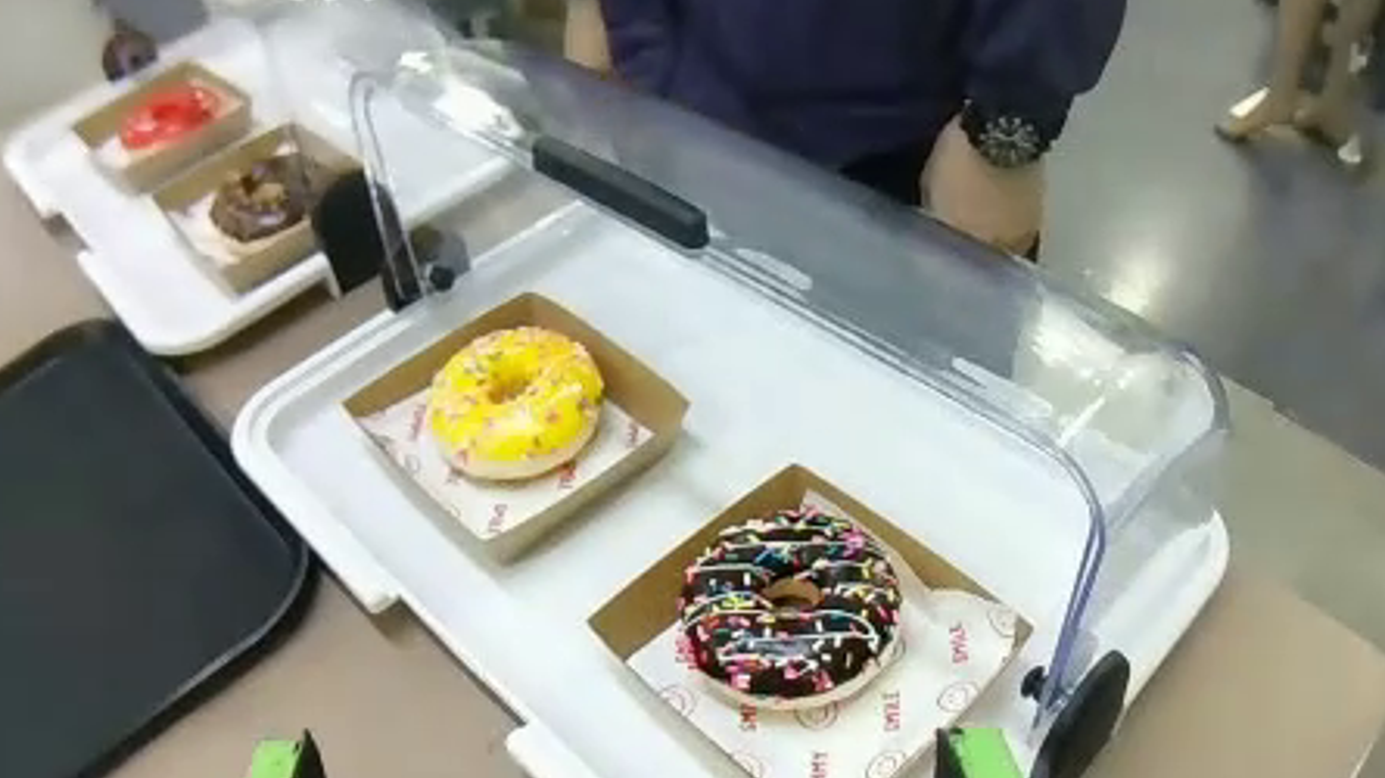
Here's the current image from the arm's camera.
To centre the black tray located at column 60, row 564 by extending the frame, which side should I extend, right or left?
Left.
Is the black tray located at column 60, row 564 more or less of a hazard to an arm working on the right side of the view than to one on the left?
Less.
